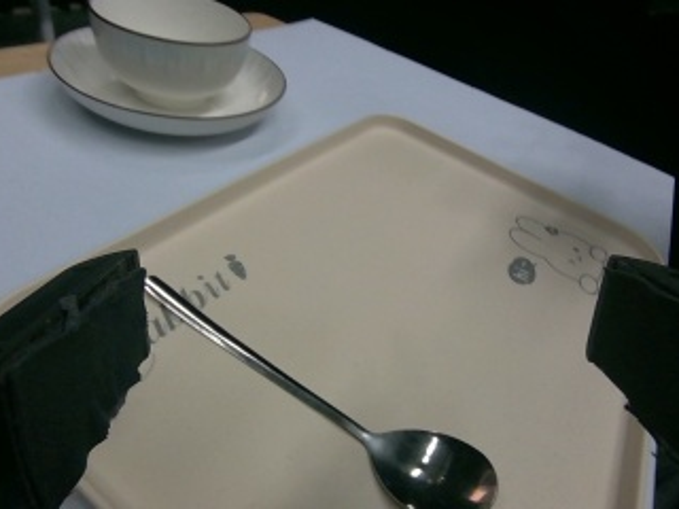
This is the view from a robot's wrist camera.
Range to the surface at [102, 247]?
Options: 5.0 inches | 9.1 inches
9.1 inches
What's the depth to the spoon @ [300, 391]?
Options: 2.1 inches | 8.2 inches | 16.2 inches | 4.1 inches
8.2 inches
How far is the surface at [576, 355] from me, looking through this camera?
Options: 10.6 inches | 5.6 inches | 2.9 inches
10.6 inches
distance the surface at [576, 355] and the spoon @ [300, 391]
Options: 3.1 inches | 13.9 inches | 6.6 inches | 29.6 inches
6.6 inches
